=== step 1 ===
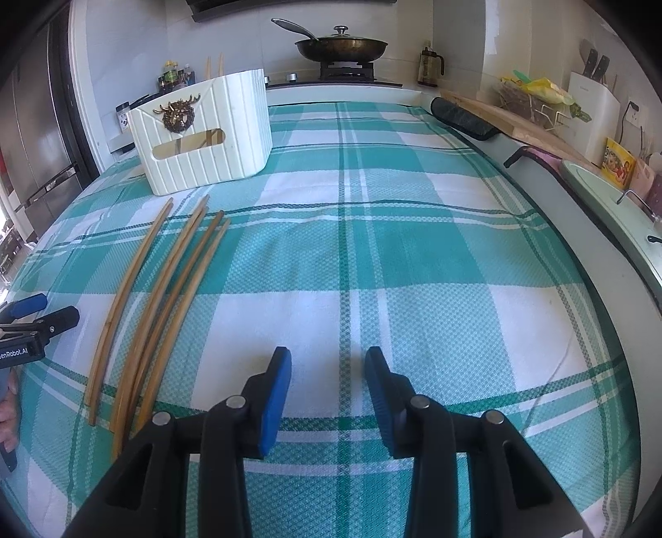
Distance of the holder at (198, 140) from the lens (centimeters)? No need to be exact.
~21cm
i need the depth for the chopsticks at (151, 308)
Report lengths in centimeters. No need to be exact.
~14cm
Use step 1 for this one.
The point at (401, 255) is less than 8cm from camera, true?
no
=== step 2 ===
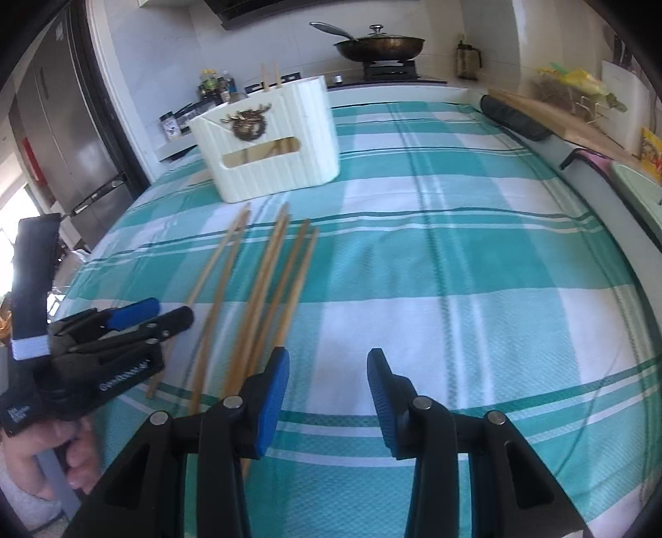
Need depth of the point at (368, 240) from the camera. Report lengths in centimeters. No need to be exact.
~20cm
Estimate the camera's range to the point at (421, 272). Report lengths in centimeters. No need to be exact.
~17cm
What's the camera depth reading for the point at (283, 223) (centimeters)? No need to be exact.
~24cm
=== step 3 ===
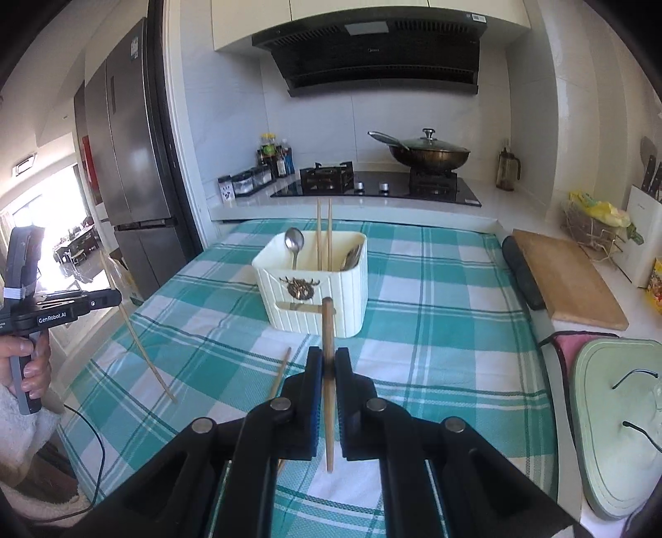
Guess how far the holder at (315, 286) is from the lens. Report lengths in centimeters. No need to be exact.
~34cm
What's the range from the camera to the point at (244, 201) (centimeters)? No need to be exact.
~92cm
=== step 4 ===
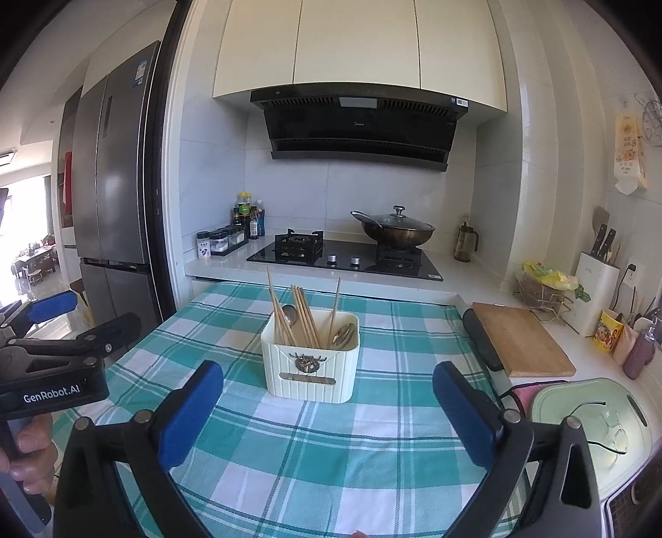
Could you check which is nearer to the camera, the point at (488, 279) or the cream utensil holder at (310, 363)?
the cream utensil holder at (310, 363)
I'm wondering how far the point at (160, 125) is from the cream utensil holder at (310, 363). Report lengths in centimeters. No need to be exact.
~94cm
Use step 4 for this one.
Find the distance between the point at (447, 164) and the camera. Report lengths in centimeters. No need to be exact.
~102cm
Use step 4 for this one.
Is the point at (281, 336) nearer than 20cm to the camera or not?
no
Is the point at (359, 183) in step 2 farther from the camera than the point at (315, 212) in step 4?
no
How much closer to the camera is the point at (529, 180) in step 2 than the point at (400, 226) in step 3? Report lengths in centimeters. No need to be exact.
48cm
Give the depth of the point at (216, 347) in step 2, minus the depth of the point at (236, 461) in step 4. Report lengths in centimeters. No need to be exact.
-13cm
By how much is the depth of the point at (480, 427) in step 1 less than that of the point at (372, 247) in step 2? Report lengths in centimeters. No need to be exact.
14cm
